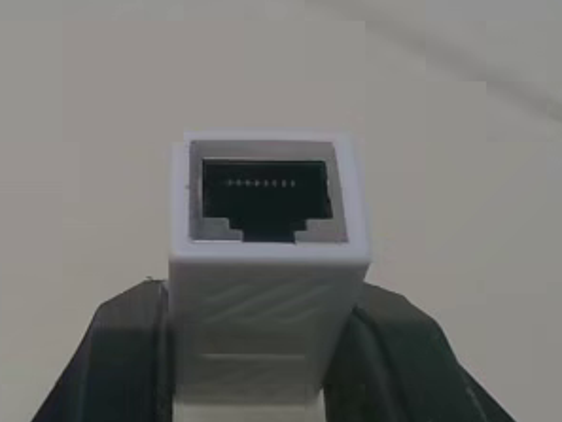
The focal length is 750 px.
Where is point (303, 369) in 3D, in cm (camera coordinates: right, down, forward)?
(0.3, 1.9, 9.2)

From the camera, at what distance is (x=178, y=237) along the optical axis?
77mm

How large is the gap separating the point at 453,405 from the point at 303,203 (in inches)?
1.03

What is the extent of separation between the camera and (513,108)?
9.13 inches

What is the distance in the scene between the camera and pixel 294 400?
9.7 centimetres

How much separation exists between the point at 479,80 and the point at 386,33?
37mm

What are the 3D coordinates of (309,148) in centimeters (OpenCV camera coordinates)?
(0.3, -0.7, 8.4)

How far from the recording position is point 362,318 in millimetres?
84

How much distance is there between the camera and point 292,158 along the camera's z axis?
8.4cm

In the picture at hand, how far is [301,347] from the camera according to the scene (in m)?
0.088

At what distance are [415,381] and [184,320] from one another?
1.03 inches

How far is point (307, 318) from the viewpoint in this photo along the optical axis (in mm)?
84

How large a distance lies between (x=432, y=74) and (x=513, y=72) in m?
0.026

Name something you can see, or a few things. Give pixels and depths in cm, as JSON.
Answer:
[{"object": "white coupler", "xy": [265, 224], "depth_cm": 8.1}]

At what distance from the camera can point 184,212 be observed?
7.9cm
